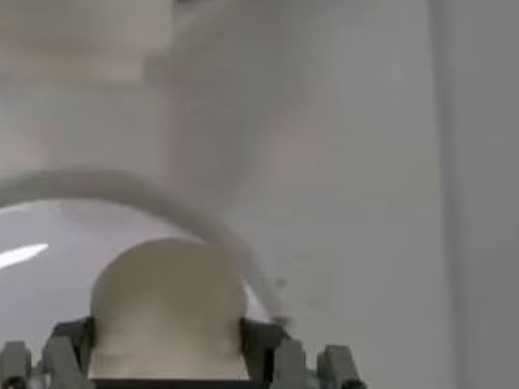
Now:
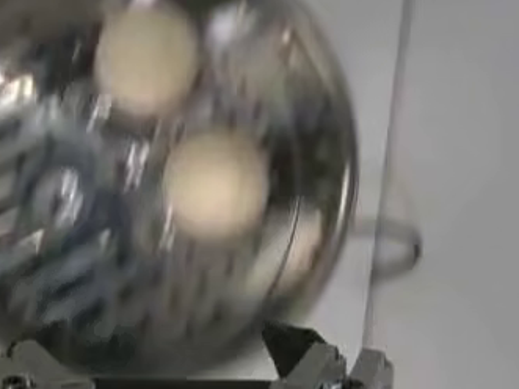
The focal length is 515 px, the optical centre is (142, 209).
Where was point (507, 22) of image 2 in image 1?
out of view
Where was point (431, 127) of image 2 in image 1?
out of view
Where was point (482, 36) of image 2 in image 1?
out of view
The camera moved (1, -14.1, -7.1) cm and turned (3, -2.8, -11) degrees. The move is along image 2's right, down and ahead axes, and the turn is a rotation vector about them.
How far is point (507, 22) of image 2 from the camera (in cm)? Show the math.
In image 1: out of view, so can't triangulate
Estimated depth ≈ 61.2 cm
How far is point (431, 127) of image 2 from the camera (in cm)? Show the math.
In image 1: out of view, so can't triangulate
Estimated depth ≈ 57.7 cm
